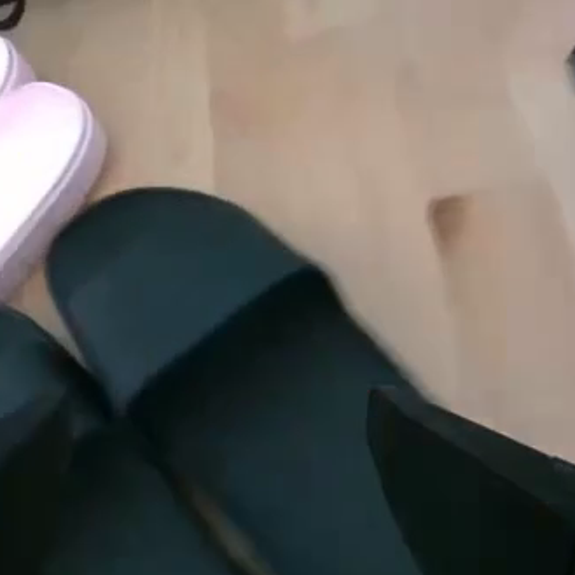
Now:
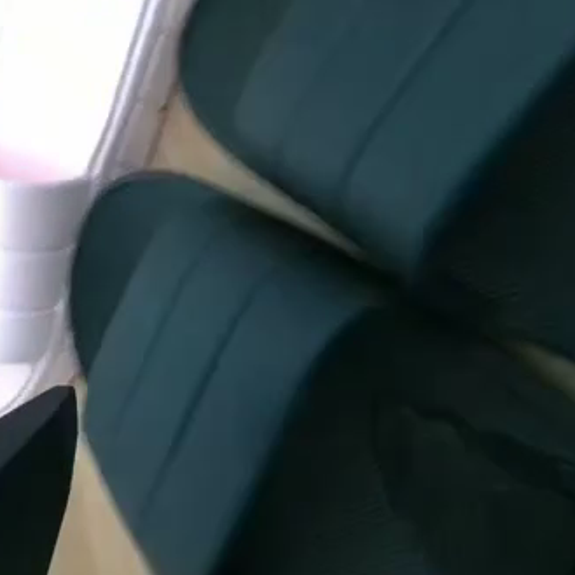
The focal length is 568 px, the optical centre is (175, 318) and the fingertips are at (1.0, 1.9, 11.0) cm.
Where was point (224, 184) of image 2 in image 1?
[54, 332]
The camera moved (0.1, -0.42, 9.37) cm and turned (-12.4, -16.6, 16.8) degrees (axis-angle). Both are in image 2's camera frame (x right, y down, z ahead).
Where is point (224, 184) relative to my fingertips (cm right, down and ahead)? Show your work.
In image 1: (54, 332)
Lens distortion: small
Corrected for the turn = (54, 332) rotated by (12.4, 16.6, -16.8) degrees = (209, 220)
Parallax in y = 220 - 184 = 36 px
Pixels from centre = 220 - 318 = -98 px
Depth = (focal length · move down - pixels from centre · move ahead) / parallax = (568 · (-0.42) - (-98) · 9.37) / 36 = (-238.56 - (-918.26)) / 36 = 679.7 / 36 = 18.9 cm
Right of the camera = (x - centre x) · depth / focal length = (224 - 175) · 18.9 / 568 = 1.6 cm
Down from the camera = (y - centre y) · depth / focal length = (184 - 318) · 18.9 / 568 = -4.5 cm
Offset = (right, down, depth) - fingertips = (1.6, -4.5, 18.9) - (1.0, 1.9, 11.0) = (0.6, -6.4, 7.9) cm
Between the fingers? no
